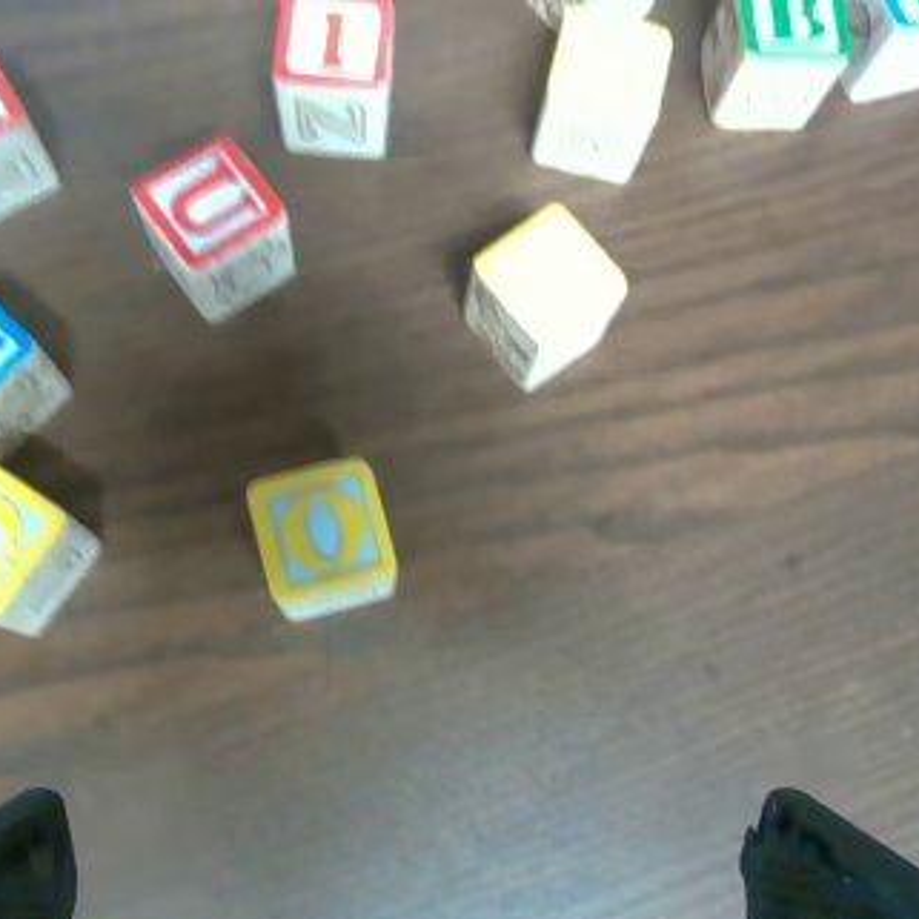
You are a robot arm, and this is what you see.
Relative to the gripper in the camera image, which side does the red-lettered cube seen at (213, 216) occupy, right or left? Left.
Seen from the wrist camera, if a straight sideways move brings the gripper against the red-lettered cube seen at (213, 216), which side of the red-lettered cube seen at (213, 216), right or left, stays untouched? Left.
